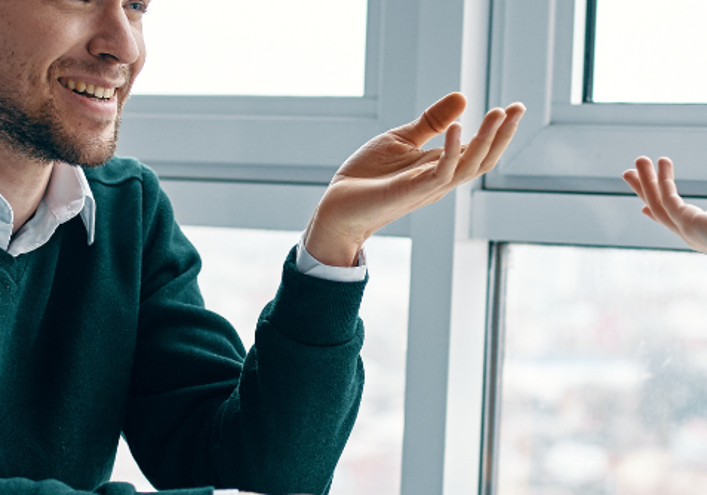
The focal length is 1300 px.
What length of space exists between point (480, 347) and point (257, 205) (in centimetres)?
38

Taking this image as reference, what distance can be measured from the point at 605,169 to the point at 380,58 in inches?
14.2

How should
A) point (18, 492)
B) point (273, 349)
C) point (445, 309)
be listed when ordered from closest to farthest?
point (18, 492) < point (273, 349) < point (445, 309)

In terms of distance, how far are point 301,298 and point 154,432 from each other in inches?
10.4

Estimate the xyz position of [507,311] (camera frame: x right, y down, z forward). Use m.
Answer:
(0.22, 0.09, 1.85)

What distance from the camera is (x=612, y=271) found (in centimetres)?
176

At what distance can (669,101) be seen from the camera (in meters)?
1.74

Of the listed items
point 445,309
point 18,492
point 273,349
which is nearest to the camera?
point 18,492

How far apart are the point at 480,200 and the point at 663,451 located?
0.41m

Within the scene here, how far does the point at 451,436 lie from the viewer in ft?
5.78

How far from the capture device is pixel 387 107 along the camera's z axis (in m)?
1.81

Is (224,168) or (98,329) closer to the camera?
(98,329)

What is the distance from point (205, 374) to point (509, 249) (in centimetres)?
55

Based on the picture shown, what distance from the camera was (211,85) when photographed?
2.00 metres

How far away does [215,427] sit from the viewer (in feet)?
4.63

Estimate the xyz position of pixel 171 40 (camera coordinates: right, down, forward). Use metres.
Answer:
(-0.28, -0.32, 2.03)

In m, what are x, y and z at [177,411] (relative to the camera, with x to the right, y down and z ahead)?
(-0.20, 0.18, 1.47)

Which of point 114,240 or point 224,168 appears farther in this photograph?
point 224,168

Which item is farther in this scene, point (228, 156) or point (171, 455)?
point (228, 156)

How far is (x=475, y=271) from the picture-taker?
1.80 meters

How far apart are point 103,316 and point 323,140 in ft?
1.70

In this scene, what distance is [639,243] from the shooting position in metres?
1.68

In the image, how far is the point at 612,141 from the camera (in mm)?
1704
